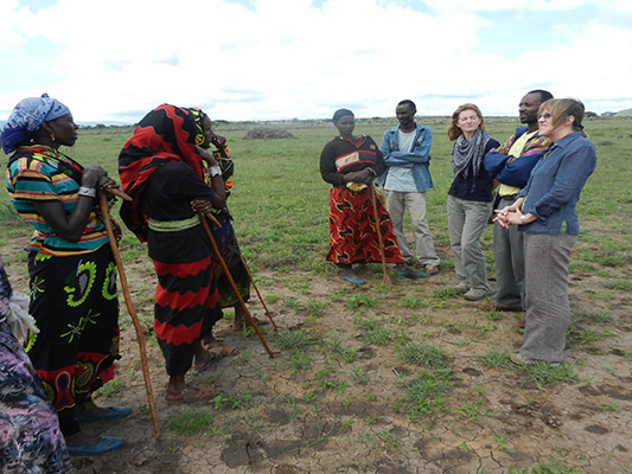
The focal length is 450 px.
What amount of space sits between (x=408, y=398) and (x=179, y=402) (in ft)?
5.33

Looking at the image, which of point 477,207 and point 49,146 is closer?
point 49,146

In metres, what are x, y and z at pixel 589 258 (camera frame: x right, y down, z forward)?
(3.54, 0.28, 5.88)

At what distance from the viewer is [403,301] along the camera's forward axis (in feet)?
15.9

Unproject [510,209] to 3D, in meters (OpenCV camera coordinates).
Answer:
(1.58, -0.23, 3.69)

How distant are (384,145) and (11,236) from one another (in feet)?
21.2

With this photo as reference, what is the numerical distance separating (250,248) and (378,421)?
409 cm

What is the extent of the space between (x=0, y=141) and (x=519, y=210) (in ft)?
12.1

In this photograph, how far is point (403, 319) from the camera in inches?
175

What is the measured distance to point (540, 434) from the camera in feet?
9.10

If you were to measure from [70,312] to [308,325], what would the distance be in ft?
7.61

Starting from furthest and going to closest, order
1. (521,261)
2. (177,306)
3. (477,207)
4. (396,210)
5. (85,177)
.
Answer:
(396,210) → (477,207) → (521,261) → (177,306) → (85,177)

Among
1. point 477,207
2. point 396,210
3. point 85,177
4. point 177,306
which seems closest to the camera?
point 85,177

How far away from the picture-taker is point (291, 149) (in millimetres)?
24683

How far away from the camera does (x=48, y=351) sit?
8.21ft

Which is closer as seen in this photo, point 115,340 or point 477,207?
point 115,340

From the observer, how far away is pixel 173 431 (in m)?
2.91

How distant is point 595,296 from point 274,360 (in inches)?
137

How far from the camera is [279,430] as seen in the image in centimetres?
289

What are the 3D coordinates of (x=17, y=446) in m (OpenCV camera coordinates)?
(-1.36, 0.96, 2.03)

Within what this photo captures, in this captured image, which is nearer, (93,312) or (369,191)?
(93,312)

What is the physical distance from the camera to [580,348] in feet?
12.4

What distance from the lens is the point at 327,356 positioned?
380 centimetres
